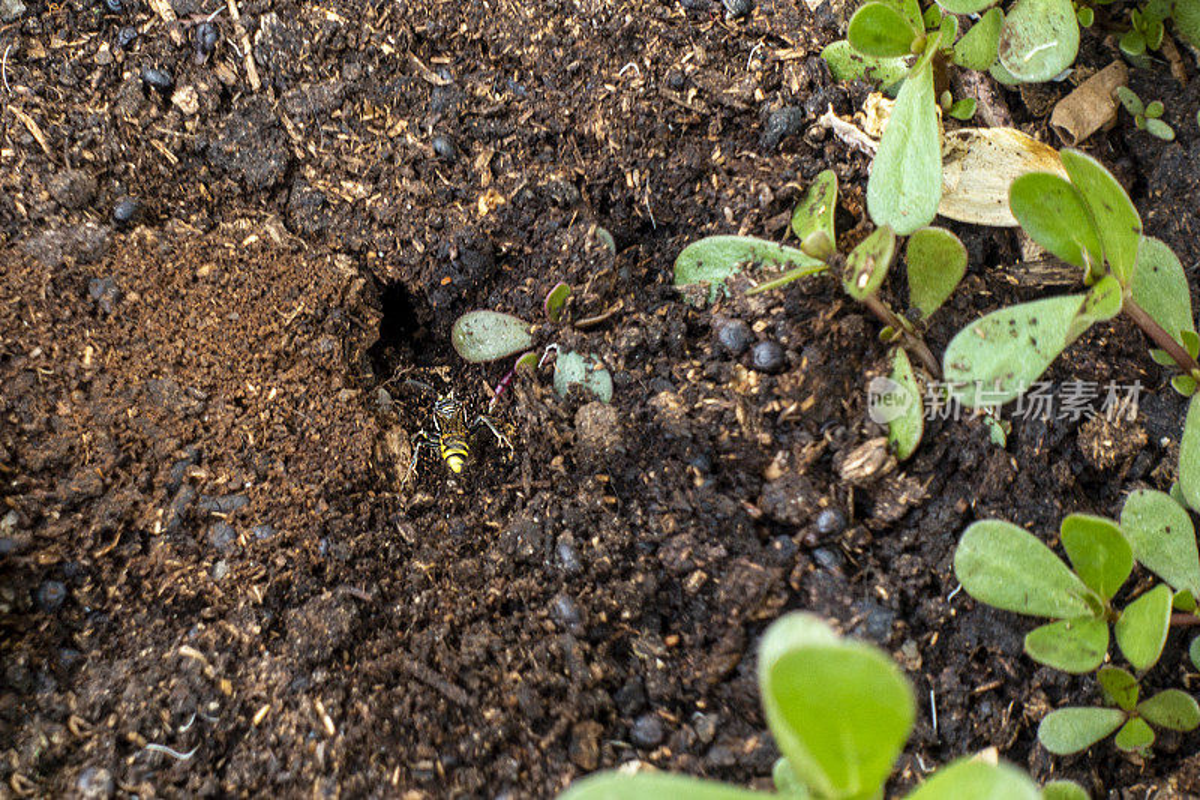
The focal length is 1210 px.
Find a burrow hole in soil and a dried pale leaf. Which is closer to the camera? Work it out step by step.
Burrow hole in soil: at (404, 333), depth: about 21.3 cm
Dried pale leaf: at (989, 171), depth: about 19.0 cm
Depths: 19.0 < 21.3
Answer: dried pale leaf
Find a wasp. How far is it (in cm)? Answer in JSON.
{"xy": [453, 434], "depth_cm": 19.8}
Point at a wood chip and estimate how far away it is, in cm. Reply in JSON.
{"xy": [1089, 105], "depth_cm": 19.7}
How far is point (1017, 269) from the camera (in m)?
0.187
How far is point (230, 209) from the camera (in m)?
0.202
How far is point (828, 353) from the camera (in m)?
0.178
